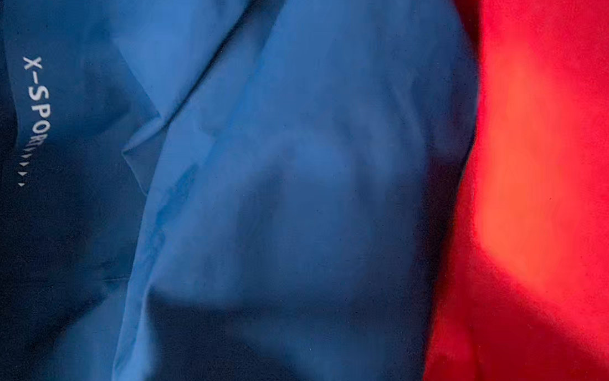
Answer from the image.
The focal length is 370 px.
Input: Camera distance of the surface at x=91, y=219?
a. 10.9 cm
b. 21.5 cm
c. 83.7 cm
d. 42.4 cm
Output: b
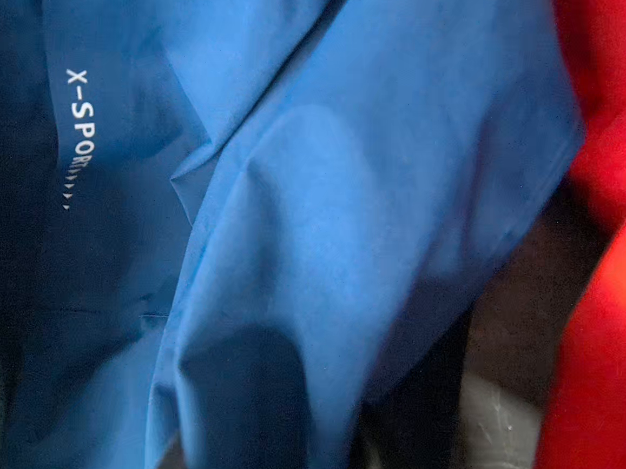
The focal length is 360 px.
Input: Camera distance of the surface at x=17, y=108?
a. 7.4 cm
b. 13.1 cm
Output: b
